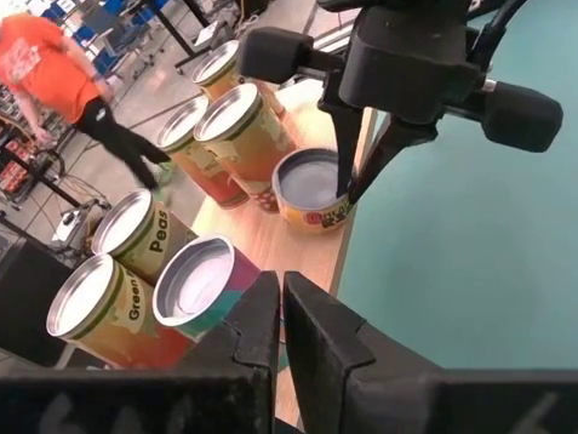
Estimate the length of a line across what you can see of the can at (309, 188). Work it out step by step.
Real size ~ 6.7 cm
Edges: (299, 151), (321, 231)
Size in the image = sqrt((321 - 299)**2 + (231 - 151)**2) = 83 px
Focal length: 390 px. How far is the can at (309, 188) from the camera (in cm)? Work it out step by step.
Distance = focal length * real size / size in the image = 390 * 6.7 / 83 = 31.5 cm
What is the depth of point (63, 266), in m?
2.47
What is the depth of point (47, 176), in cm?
348.6
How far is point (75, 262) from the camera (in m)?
2.97
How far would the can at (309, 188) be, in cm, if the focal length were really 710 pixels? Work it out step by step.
Distance = focal length * real size / size in the image = 710 * 6.7 / 83 = 57.3 cm
